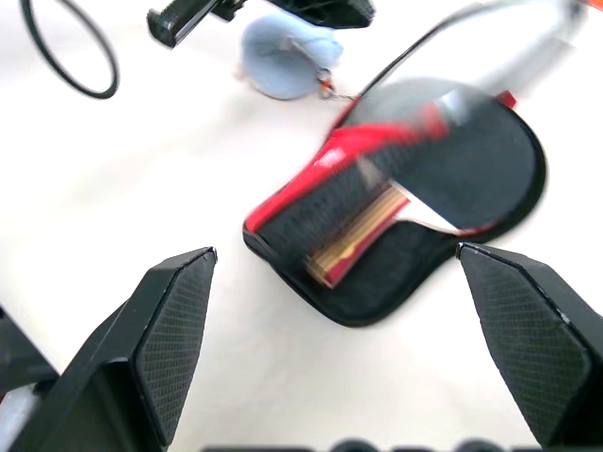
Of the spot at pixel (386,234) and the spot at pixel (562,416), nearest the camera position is the spot at pixel (562,416).
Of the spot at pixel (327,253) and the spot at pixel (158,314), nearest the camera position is the spot at pixel (158,314).
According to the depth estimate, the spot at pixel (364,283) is 255 mm from the camera.
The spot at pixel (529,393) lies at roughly 73 mm from the camera.
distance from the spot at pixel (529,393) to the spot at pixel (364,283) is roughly 182 mm
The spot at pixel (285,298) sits 261 mm from the camera.
